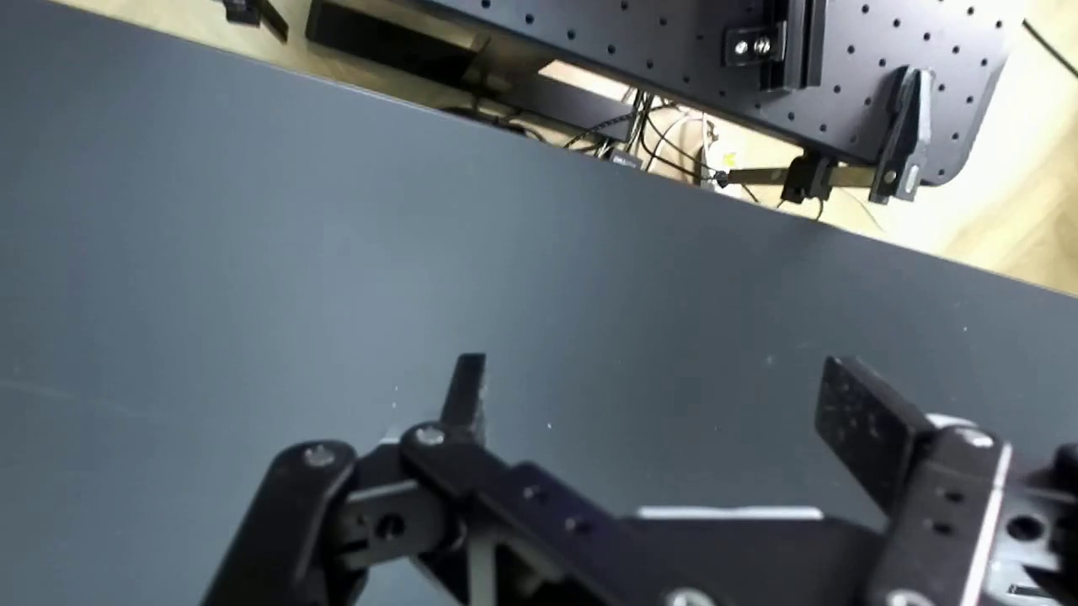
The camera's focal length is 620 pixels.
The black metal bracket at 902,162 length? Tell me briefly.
Best guess, 105 millimeters.
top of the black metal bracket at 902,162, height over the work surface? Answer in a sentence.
It reaches 36 millimeters.
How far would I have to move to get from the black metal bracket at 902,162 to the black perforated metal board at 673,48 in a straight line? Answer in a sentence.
I get 215 millimeters.
